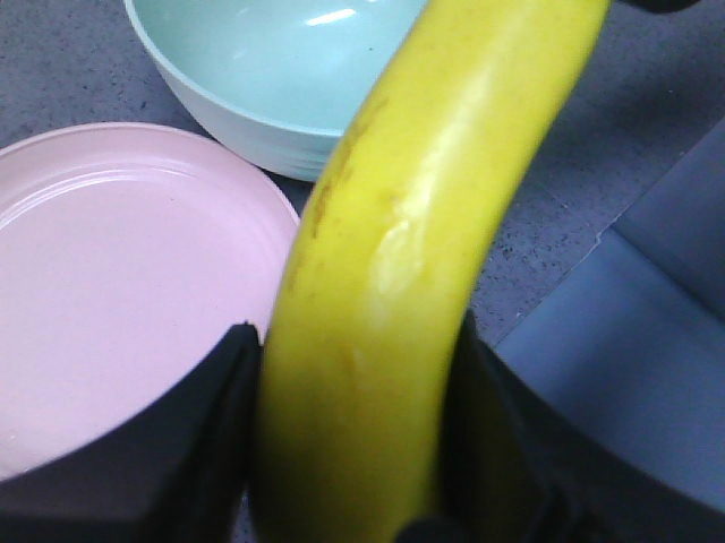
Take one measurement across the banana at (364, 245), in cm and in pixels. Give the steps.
True size ≈ 3.5 cm
Edges: (302, 224), (473, 284)
Size in the image = √((473 - 302)² + (284 - 224)²) = 181 px
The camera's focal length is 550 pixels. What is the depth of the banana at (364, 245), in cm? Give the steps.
Depth = focal length · true size / size in the image = 550 · 3.5 / 181 = 10.6 cm
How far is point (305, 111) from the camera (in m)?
0.34
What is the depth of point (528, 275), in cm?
31.2
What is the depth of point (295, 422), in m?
0.10
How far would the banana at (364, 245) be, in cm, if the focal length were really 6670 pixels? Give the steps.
Depth = focal length · true size / size in the image = 6670 · 3.5 / 181 = 129.0 cm
